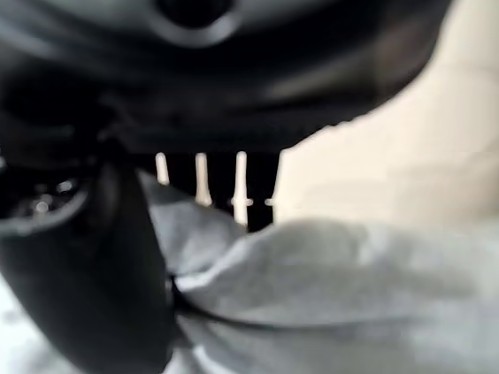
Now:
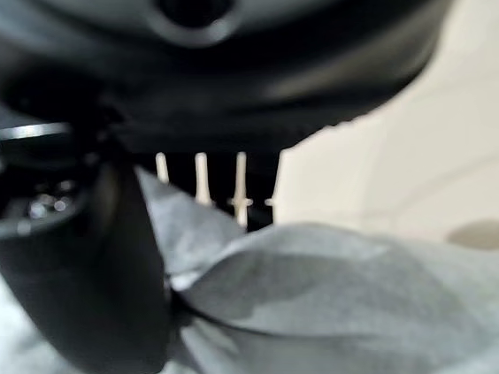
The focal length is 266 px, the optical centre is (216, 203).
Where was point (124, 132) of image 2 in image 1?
on the gripper
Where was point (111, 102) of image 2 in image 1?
on the gripper
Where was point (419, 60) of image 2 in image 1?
on the gripper
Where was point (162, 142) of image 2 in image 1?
on the gripper
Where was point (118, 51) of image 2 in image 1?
on the gripper
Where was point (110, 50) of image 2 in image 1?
on the gripper
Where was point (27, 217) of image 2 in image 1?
on the gripper
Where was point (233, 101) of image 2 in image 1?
on the gripper
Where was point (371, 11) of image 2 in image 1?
on the gripper
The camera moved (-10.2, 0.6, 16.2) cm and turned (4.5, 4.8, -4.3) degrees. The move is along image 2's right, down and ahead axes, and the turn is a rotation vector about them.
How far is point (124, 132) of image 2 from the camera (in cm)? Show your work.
In image 1: it moves with the camera, so can't triangulate
Depth ≈ 6.0 cm
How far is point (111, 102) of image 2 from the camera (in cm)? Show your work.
In image 1: it moves with the camera, so can't triangulate
Depth ≈ 5.1 cm
